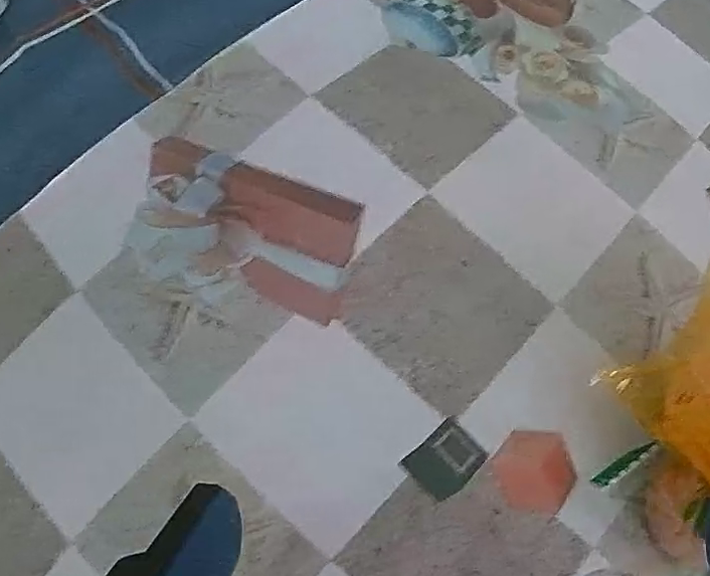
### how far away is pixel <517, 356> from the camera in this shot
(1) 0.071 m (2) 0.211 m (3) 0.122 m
2

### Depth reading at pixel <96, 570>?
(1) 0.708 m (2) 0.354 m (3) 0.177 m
3

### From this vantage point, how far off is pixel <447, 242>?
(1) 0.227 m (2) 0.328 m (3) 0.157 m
1

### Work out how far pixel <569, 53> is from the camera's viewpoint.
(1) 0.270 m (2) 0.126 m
1

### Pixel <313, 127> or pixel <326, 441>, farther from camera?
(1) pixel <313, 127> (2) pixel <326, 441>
1

